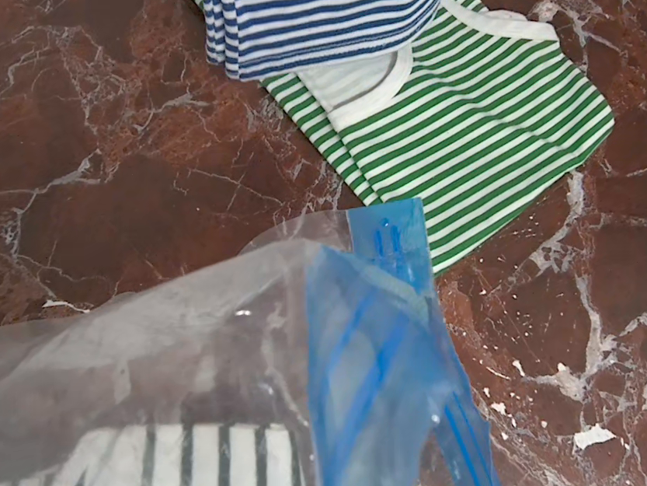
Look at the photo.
I'm wondering how far the point at [307, 12] is from the point at [196, 123]. Measure in centimetres. 12.0cm.
What's the depth to the point at [575, 119]? Measure in centimetres. 38.8cm.
Give the depth of the point at [189, 200] relative to the camera. Measure in centimetres. 34.6cm.
depth from camera for the point at [552, 401]
Measure in centimetres. 33.2cm.
Check whether the distance from the camera to the point at [90, 130] exceeds 70cm. No.
How far away does the point at [307, 12] sit from the point where this was shot? Measure in centimetres. 28.2cm.
Say how far the point at [83, 303] is from the point at [90, 130]. Measure in centimetres. 11.1cm.
